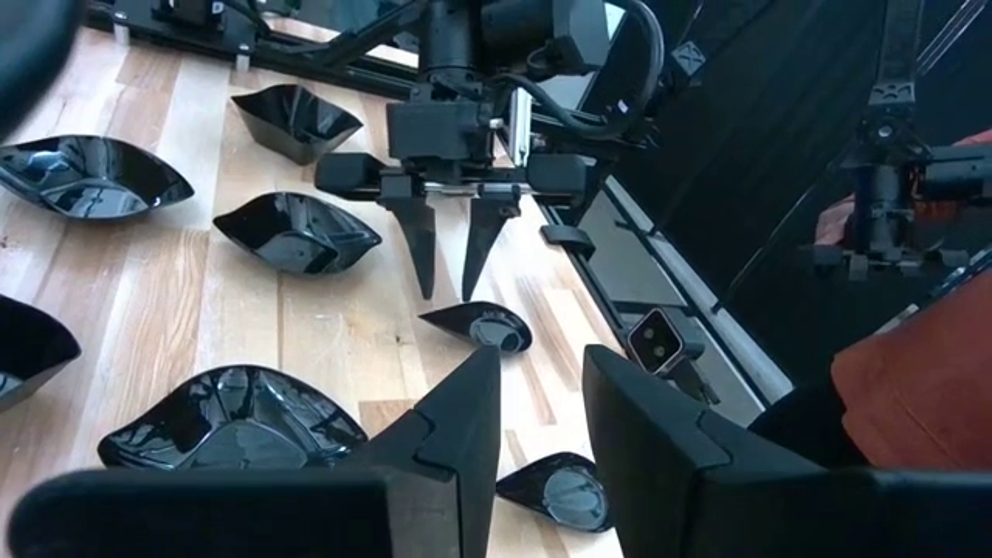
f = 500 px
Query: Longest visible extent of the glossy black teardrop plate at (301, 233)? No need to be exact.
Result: From one end to the other, the glossy black teardrop plate at (301, 233) is roughly 9 centimetres.
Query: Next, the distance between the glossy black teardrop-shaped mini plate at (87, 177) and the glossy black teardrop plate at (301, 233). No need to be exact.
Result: Measured in 3D, the distance from the glossy black teardrop-shaped mini plate at (87, 177) to the glossy black teardrop plate at (301, 233) is 14 centimetres.
